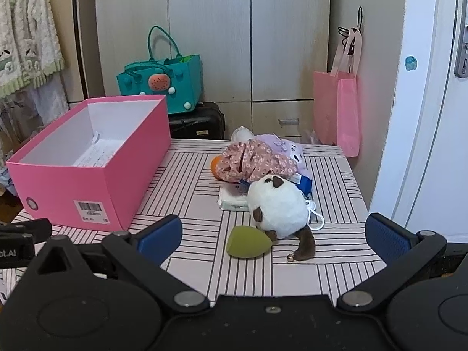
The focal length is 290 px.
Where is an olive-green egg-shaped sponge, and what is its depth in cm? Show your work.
Pixel: (247, 242)
Opposite edges: (227, 242), (271, 242)
Size in the image = 271 - 227 = 44 px
True size: about 5.5 cm
Distance = focal length * true size / size in the image = 290 * 5.5 / 44 = 36.2 cm
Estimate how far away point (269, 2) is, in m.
1.103
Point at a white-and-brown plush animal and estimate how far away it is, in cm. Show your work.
Pixel: (276, 204)
Opposite edges: (263, 176), (304, 260)
Size in the image = sqrt((304 - 263)^2 + (260 - 176)^2) = 93 px
True size: about 11.6 cm
Distance = focal length * true size / size in the image = 290 * 11.6 / 93 = 36.2 cm
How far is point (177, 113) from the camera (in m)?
1.080
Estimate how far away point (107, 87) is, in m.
1.156
